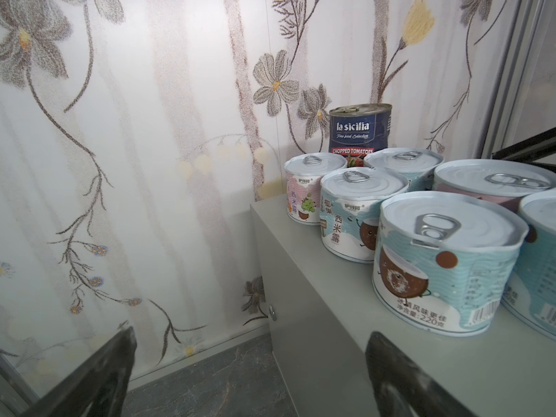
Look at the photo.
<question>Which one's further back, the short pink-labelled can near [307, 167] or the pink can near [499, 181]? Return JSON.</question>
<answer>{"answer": "short pink-labelled can"}</answer>
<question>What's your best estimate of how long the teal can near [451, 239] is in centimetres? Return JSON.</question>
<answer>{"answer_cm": 9.6}</answer>
